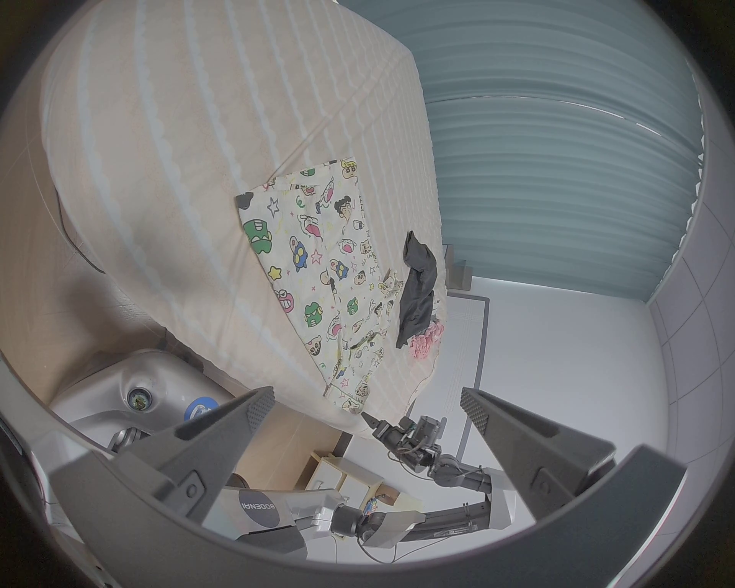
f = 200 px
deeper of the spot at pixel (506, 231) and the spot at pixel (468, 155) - The spot at pixel (506, 231)
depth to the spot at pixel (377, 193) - 0.54 m
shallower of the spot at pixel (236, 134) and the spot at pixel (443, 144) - The spot at pixel (236, 134)
